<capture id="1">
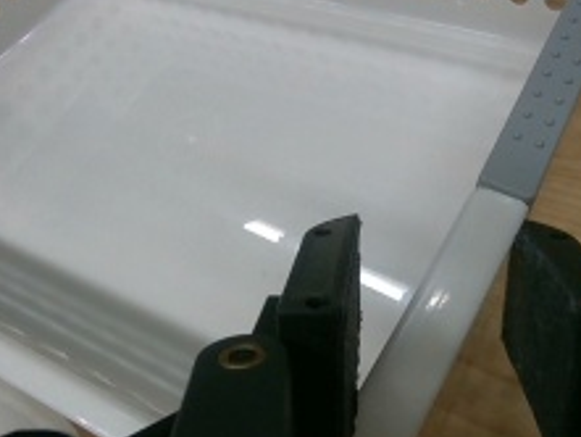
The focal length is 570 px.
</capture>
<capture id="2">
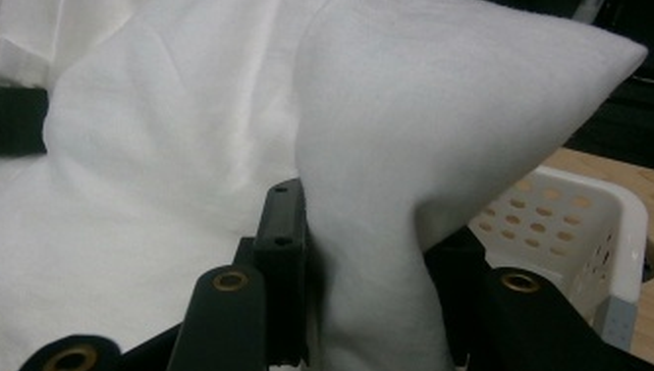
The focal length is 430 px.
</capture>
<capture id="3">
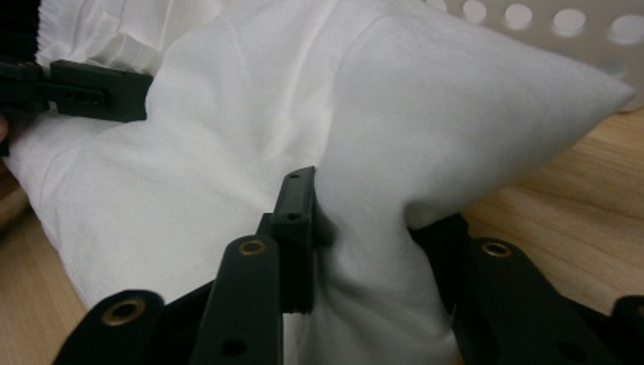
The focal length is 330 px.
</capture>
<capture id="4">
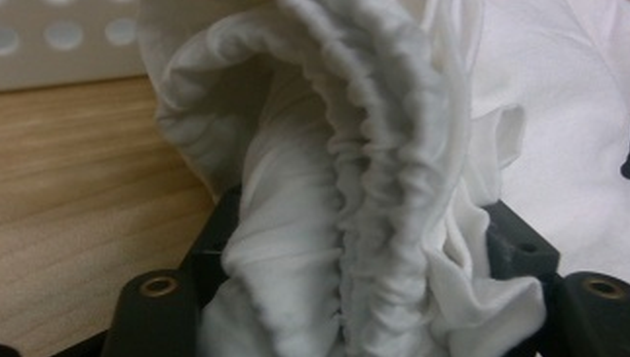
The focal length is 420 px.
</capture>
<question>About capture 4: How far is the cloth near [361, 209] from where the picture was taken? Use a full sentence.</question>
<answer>Measured from the camera, the cloth near [361, 209] is 2.8 inches away.</answer>
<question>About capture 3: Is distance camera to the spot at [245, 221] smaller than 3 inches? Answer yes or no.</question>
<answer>no</answer>
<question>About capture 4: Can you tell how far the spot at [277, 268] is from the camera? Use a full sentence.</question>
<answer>The estimated depth of the spot at [277, 268] from the camera is 2.8 inches.</answer>
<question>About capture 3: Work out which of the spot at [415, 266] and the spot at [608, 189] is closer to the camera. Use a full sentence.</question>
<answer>Of the spot at [608, 189] and the spot at [415, 266], the one nearer the lens is the spot at [415, 266].</answer>
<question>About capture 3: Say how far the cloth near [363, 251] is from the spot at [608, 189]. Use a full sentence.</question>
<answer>Taking depth into account, the cloth near [363, 251] and the spot at [608, 189] are 3.7 inches apart.</answer>
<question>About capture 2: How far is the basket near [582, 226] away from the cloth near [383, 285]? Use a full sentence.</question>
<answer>The cloth near [383, 285] lies at a distance from the basket near [582, 226] of about 8.8 inches.</answer>
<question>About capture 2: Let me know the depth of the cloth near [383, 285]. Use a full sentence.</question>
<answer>Measured from the camera, the cloth near [383, 285] is 2.8 inches away.</answer>
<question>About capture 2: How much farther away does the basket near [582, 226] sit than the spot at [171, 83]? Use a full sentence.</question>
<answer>The depth gap between the spot at [171, 83] and the farther basket near [582, 226] is 5.3 inches.</answer>
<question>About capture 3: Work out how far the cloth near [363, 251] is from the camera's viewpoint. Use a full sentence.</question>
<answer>The camera is separated from the cloth near [363, 251] by 3.0 inches.</answer>
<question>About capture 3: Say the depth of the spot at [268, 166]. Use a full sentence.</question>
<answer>The distance between the lens and the spot at [268, 166] is 4.6 inches.</answer>
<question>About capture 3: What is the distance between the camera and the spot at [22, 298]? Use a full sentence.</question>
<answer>Looking through the camera, the spot at [22, 298] is about 7.2 inches away.</answer>
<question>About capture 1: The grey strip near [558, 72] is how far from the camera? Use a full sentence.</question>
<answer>As far as I can tell, the grey strip near [558, 72] is 4.7 inches from the camera.</answer>
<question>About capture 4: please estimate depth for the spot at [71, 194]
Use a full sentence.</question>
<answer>Seen from the camera, the spot at [71, 194] lies at a depth of 4.5 inches.</answer>
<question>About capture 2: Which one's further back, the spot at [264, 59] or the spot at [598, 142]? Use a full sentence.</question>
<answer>Measured from the camera, the farther of the spot at [264, 59] and the spot at [598, 142] is the spot at [598, 142].</answer>
